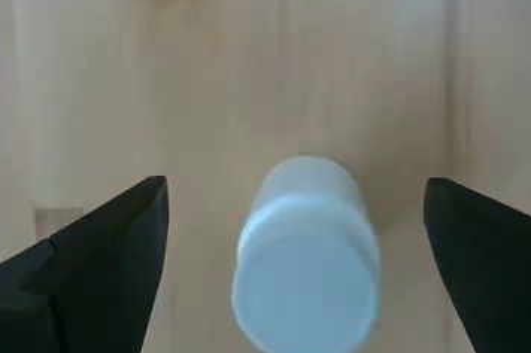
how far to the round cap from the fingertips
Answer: 2.6 centimetres
